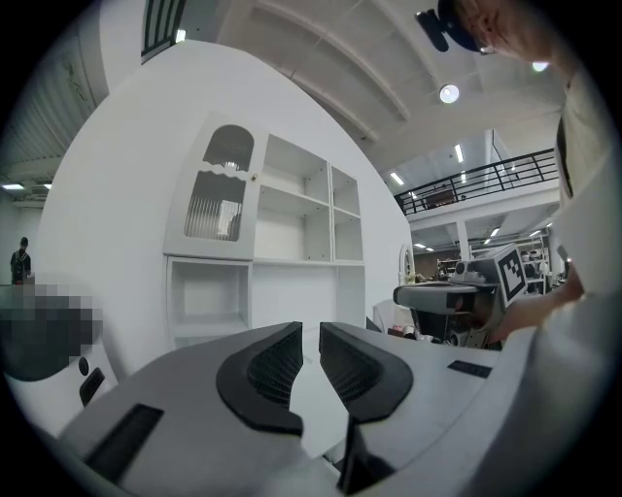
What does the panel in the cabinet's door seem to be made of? It seems to be made of ribbed, see-through glass.
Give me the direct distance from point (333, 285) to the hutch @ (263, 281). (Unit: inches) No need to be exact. 21 inches
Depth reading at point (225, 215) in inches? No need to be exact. 18 inches
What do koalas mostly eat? Koalas mostly eat eucalyptus leaves.
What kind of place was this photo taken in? A large indoor workshop or warehouse space
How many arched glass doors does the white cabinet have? The white cabinet has one arched glass door.
